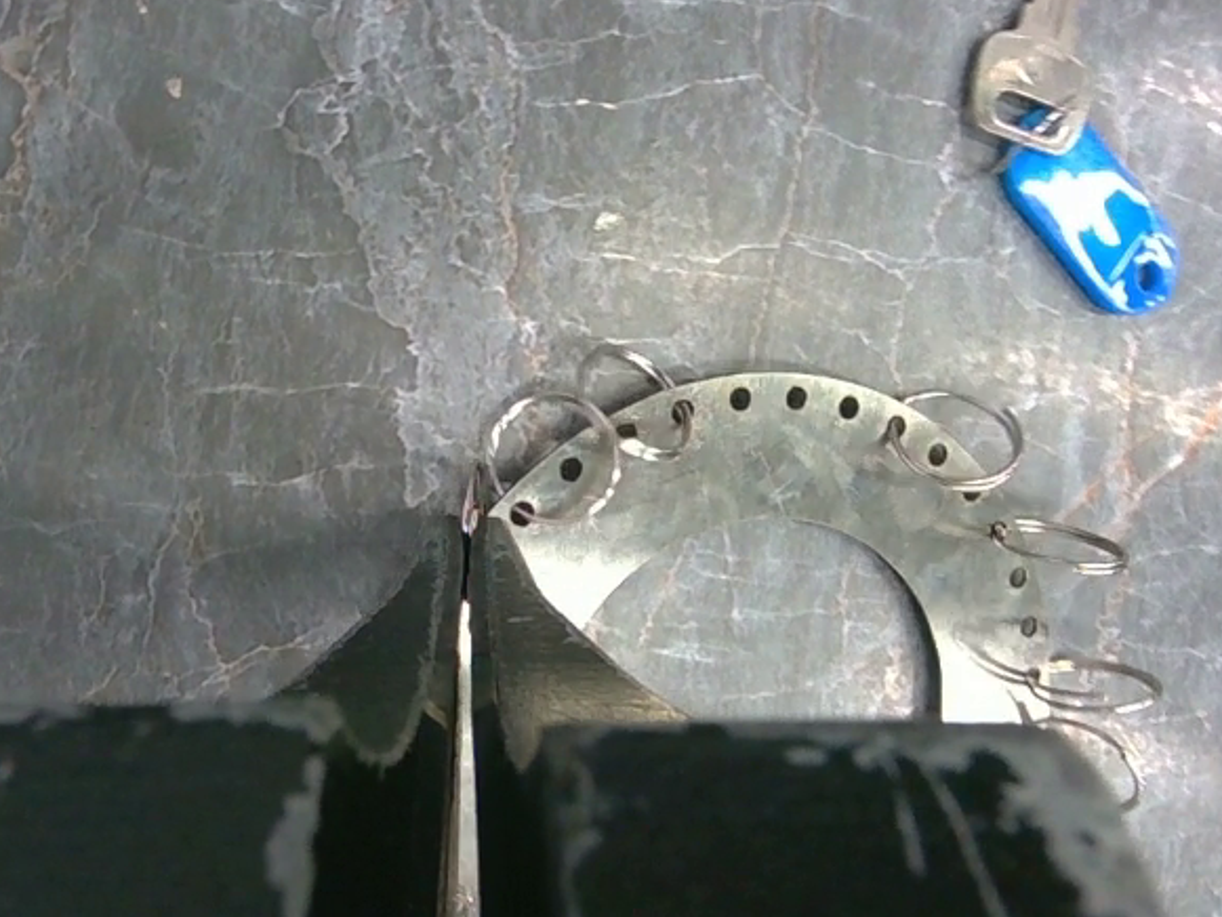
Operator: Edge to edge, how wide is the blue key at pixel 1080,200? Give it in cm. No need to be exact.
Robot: Probably around 2 cm.
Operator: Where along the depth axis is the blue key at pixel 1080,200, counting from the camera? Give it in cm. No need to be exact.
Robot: Roughly 18 cm.
